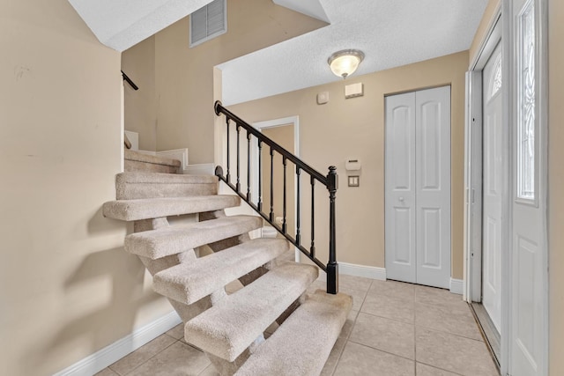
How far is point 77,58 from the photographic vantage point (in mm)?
1329

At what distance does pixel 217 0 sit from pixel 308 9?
3.72ft

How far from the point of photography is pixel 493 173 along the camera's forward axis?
1789mm

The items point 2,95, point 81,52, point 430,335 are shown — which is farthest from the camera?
point 430,335

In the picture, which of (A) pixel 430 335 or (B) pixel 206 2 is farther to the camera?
(A) pixel 430 335

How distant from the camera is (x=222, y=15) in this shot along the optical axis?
7.79 ft

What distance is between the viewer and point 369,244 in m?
2.65

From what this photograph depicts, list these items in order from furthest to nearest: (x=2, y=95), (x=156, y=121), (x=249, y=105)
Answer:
(x=249, y=105) > (x=156, y=121) > (x=2, y=95)

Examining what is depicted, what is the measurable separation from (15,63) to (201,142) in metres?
1.41

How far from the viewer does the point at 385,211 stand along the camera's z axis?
2.60 meters

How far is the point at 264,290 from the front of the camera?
4.59 feet

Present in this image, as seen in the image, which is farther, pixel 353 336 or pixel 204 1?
pixel 353 336

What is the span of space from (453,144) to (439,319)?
5.14 ft

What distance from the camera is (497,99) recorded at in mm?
1683

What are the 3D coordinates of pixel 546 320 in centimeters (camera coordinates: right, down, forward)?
(103, 51, 91)

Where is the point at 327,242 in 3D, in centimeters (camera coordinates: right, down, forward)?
(55, 66, 285)

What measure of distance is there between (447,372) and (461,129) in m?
1.99

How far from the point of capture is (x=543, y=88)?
3.09ft

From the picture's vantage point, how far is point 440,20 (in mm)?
1822

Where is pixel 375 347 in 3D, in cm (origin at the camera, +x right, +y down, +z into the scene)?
(62, 105, 154)

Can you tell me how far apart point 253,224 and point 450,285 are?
2021mm

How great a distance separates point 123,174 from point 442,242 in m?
2.84
